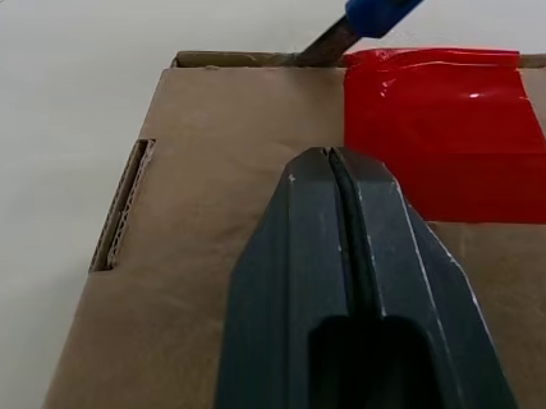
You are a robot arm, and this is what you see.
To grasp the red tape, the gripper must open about four centimetres.
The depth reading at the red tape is twelve centimetres.
